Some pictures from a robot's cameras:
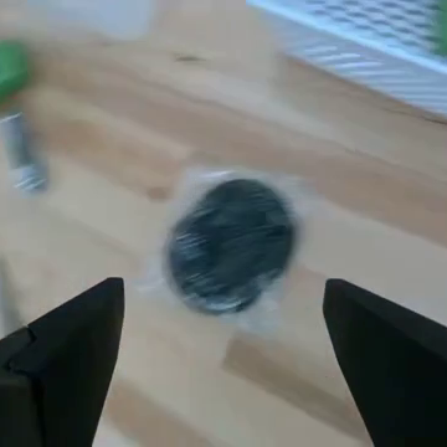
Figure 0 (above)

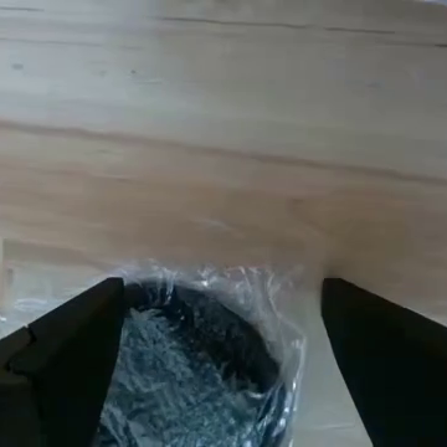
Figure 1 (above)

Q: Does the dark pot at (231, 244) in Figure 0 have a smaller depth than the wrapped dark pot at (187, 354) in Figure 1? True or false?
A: false
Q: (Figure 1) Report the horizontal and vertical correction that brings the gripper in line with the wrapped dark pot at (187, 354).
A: left 0.4 in; down 0.7 in
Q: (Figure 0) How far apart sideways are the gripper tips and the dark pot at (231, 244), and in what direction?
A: right 0.8 in
